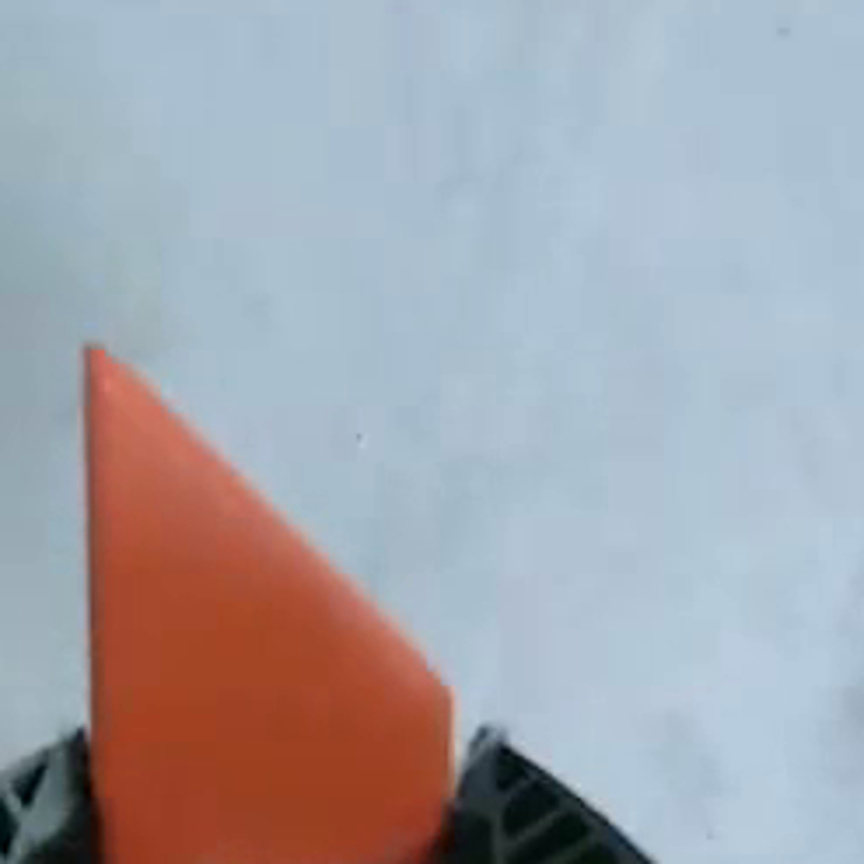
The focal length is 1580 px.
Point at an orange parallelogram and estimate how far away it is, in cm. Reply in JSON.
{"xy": [253, 694], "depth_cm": 11.9}
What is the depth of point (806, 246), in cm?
18.2
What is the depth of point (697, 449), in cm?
18.5
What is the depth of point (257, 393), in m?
0.192
